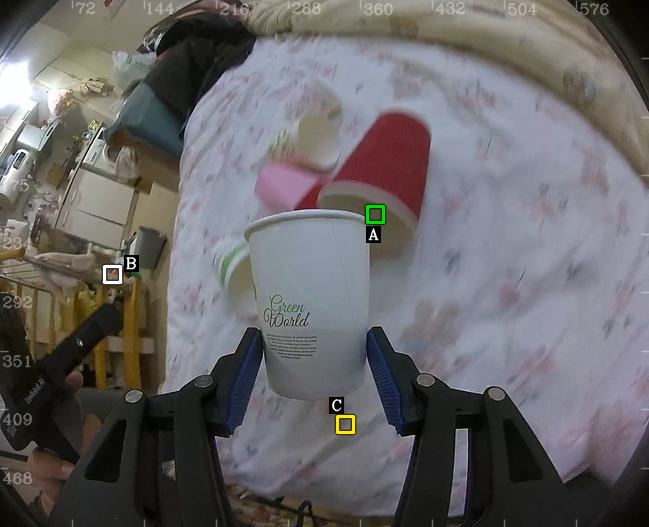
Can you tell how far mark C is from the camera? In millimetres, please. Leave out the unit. 200
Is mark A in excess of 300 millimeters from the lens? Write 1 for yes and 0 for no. 0
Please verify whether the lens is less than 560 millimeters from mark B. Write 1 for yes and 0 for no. 0
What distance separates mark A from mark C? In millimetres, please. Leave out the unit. 187
